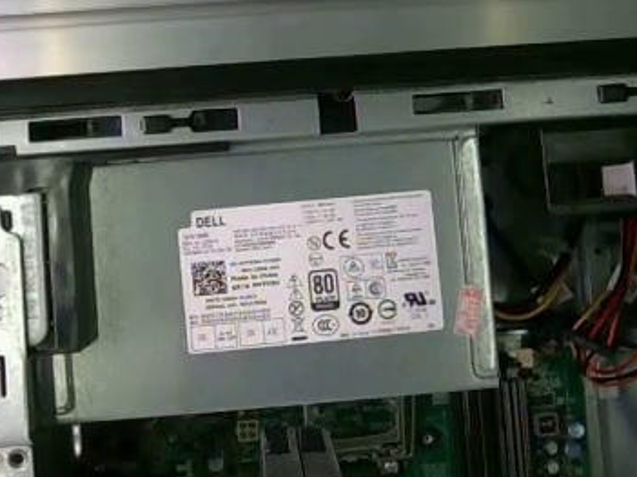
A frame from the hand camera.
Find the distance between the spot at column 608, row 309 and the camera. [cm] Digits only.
33.2
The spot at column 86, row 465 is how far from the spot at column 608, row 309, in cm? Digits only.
23.4
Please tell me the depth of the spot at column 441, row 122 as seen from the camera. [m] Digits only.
0.212
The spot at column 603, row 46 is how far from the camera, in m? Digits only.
0.216
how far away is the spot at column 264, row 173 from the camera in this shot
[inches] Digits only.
8.4
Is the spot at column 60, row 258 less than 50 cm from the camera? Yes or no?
yes
